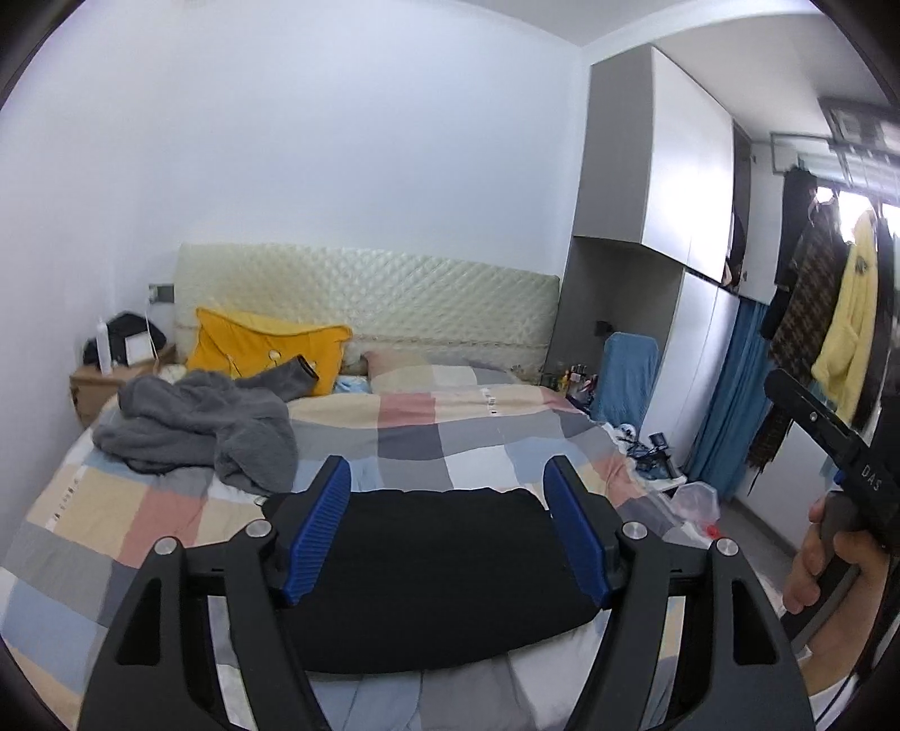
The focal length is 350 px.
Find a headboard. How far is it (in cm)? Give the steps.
Pixel: (366, 297)
Edge pixels: (358, 340), (373, 250)
Apparent size = √((373 − 358)² + (340 − 250)²) = 91 px
Physical size ≈ 37.4 cm
Distance = focal length × physical size ÷ apparent size = 350 × 37.4 ÷ 91 = 143.8 cm
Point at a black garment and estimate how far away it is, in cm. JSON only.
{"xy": [444, 579], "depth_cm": 40.2}
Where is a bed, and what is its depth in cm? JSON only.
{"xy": [168, 523], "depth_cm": 47.8}
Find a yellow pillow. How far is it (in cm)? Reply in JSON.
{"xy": [264, 349], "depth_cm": 116.1}
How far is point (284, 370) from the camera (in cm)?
109.6
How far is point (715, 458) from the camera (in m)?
1.704
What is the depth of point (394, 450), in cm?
91.2
